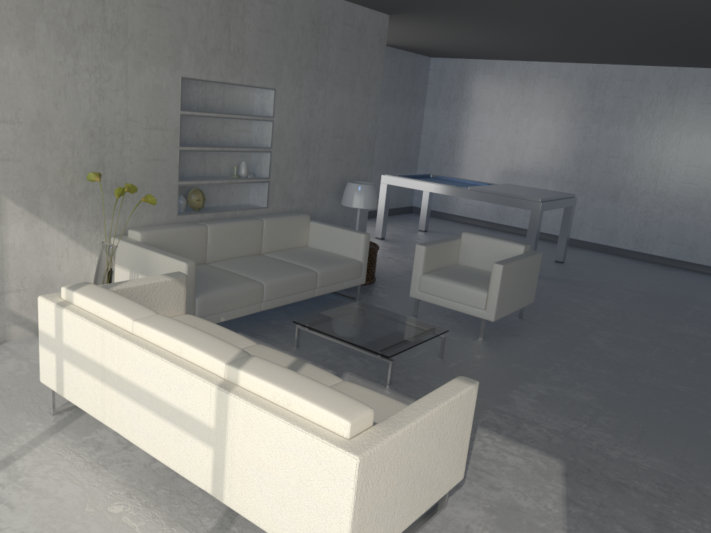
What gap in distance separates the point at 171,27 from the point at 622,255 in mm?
6649

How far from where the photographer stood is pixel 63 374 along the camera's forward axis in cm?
281

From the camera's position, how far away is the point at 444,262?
5.15m

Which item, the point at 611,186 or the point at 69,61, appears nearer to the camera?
the point at 69,61

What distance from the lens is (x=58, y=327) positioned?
2776 millimetres

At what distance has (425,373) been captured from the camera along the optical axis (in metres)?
3.91

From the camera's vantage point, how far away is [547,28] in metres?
5.85

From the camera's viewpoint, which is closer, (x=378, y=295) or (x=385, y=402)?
(x=385, y=402)

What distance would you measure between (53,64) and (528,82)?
274 inches

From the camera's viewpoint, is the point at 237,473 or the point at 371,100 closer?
the point at 237,473

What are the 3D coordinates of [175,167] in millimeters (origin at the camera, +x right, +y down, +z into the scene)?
(-1297, -712, 4432)

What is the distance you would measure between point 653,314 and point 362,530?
4.76 m

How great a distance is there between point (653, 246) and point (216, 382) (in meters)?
7.49

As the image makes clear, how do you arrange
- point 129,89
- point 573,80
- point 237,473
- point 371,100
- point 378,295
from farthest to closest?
point 573,80 > point 371,100 > point 378,295 > point 129,89 > point 237,473

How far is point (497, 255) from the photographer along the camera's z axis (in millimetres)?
5096

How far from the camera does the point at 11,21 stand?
11.1 feet

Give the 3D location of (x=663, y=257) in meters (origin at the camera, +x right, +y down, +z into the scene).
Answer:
(4.06, -0.11, 8.12)

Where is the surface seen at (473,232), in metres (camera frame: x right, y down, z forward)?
(1.01, -0.29, 5.26)

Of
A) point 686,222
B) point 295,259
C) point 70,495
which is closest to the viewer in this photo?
point 70,495

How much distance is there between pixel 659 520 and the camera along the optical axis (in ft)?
8.68

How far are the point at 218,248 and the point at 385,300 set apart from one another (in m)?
1.55

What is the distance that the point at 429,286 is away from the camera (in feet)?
15.9

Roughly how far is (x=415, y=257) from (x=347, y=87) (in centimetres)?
190
